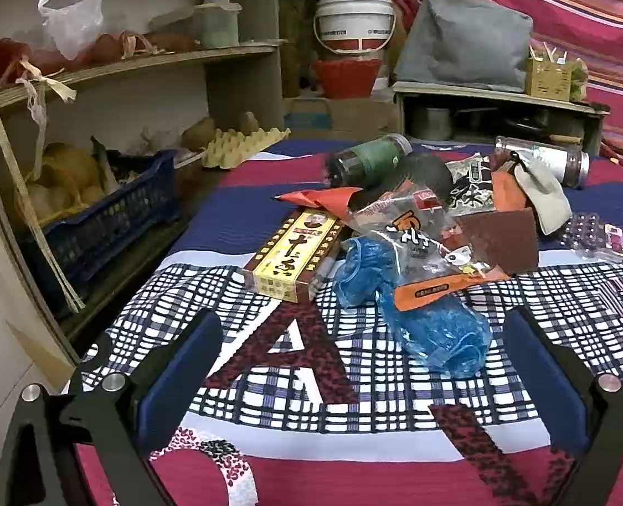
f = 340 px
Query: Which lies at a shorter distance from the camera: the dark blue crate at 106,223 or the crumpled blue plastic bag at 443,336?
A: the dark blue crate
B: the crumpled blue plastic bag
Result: B
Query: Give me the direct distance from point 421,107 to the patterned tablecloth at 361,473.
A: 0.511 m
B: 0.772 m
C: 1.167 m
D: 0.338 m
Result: C
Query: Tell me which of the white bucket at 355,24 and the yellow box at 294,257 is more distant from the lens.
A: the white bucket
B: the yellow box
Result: A
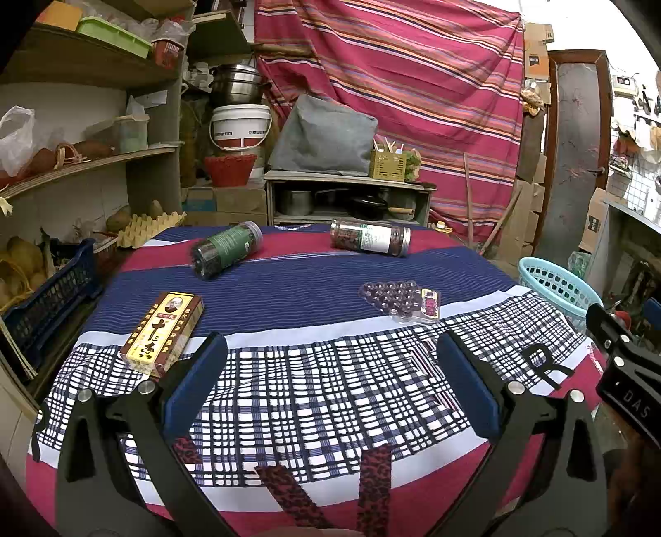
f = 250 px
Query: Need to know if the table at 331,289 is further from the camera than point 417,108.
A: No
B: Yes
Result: A
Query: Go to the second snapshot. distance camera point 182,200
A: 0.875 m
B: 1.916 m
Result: A
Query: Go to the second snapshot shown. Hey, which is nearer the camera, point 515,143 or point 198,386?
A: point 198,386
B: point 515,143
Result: A
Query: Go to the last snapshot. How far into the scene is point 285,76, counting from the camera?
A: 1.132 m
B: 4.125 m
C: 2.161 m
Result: A
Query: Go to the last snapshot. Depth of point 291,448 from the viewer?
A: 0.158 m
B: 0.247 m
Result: A
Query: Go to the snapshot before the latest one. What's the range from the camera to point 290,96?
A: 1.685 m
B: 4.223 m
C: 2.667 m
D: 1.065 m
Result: D
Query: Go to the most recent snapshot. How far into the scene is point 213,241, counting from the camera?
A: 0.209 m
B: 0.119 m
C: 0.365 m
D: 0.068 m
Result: C
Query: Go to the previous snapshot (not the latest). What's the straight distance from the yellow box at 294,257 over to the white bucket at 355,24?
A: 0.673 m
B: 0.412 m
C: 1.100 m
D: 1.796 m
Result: C
